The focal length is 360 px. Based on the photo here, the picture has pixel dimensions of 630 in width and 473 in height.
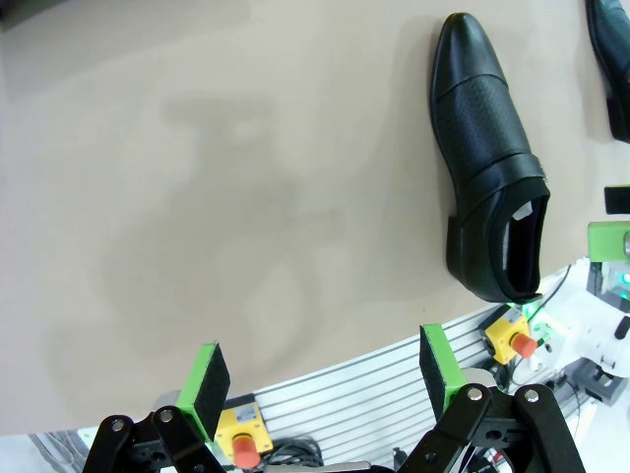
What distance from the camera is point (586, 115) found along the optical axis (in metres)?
0.372

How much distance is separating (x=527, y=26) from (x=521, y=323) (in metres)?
0.481

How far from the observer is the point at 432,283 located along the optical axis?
36.5 cm

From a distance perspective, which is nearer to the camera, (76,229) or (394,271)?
(76,229)

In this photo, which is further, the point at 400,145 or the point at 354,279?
the point at 354,279

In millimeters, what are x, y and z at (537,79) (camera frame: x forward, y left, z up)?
(333, -261, 191)

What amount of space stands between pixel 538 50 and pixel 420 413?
2.090 feet

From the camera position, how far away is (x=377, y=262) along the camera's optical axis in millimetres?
337

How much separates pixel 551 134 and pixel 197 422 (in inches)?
18.10

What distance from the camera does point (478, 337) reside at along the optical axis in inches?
23.99

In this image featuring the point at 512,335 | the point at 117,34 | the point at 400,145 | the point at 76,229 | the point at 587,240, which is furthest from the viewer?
the point at 512,335

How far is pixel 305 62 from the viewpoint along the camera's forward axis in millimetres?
266

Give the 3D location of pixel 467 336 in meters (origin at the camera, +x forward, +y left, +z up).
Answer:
(0.596, -0.274, -0.171)

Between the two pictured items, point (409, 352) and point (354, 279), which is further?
point (409, 352)

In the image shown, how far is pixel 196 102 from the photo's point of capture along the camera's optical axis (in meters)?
0.252

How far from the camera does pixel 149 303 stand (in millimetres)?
285

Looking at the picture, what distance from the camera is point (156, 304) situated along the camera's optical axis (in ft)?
0.941

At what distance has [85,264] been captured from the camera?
10.20 inches

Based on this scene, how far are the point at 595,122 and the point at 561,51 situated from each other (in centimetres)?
12.3

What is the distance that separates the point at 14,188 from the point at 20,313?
11.8 centimetres

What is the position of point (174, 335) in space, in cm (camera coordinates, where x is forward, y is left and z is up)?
(30.0, 12.8, -8.5)

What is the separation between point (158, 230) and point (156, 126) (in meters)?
0.083

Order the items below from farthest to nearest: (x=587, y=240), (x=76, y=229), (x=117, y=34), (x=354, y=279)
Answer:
(x=587, y=240) → (x=354, y=279) → (x=76, y=229) → (x=117, y=34)
